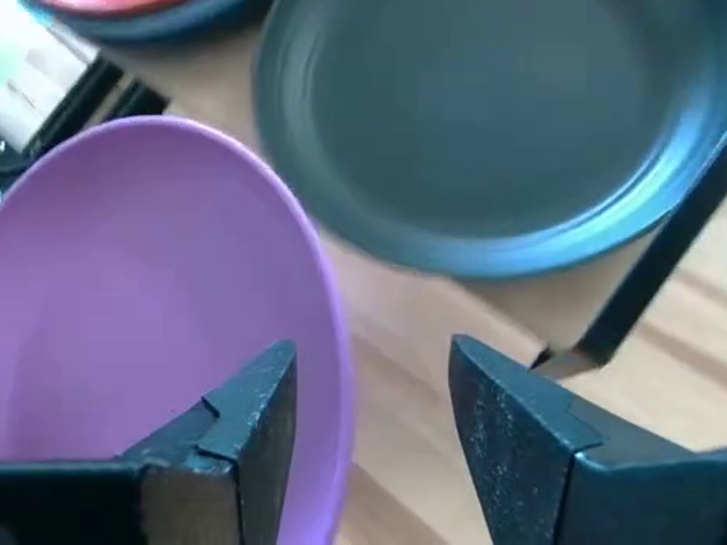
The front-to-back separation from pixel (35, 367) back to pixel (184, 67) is 6.7 cm.
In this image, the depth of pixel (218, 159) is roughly 15.6 cm.
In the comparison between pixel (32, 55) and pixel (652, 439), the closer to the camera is pixel (652, 439).
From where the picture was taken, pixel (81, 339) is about 19.5 cm away.
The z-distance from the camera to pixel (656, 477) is 5.0 cm.
